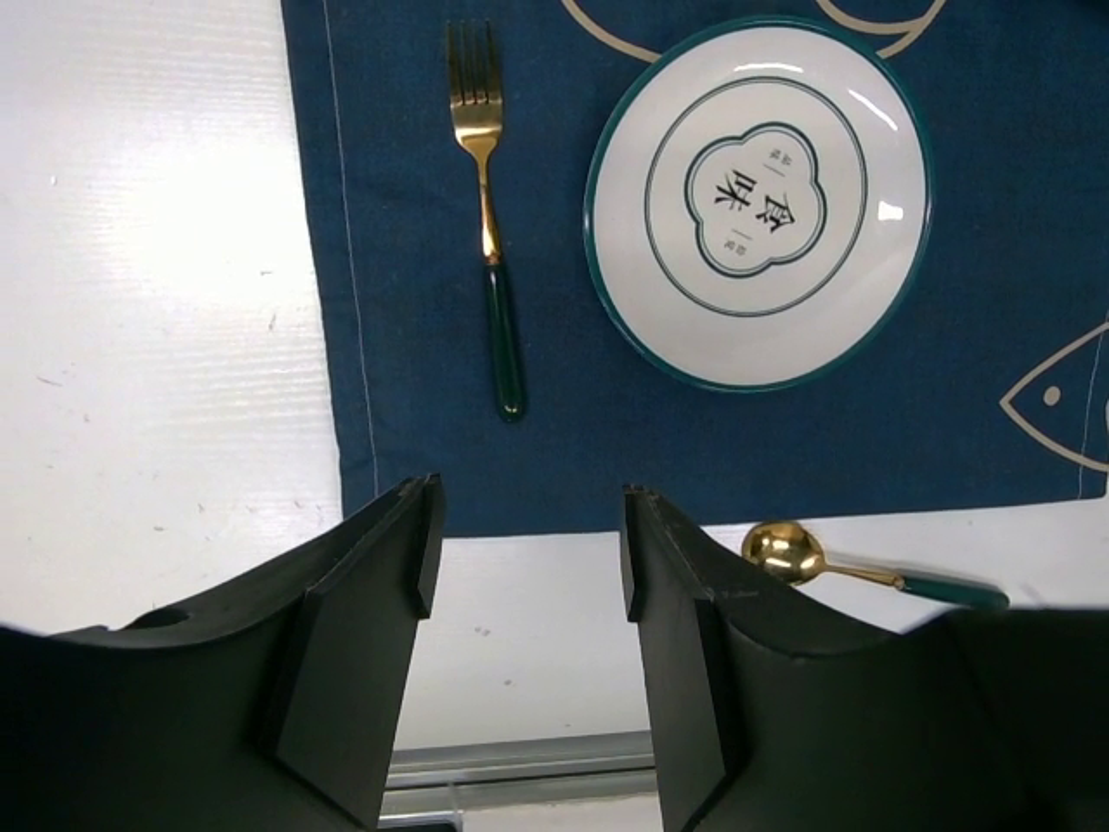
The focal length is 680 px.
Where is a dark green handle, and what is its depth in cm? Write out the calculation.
Pixel: (498, 293)
Edges: (493, 263), (514, 419)
Size in pixels = √((514 - 493)² + (419 - 263)²) = 157 px
True size ≈ 8.2 cm
Distance from the camera = focal length · true size / size in pixels = 680 · 8.2 / 157 = 35.5 cm
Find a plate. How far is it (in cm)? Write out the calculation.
Pixel: (759, 186)
Edges: (586, 203), (929, 203)
Size in pixels = 929 - 586 = 343 px
True size ≈ 17.8 cm
Distance from the camera = focal length · true size / size in pixels = 680 · 17.8 / 343 = 35.3 cm
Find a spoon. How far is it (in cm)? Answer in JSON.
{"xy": [784, 550], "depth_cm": 40.8}
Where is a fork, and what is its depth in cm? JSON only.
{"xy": [472, 56], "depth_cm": 31.7}
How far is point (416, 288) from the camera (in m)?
0.34
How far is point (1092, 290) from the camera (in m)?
0.38
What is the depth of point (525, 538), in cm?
39.3
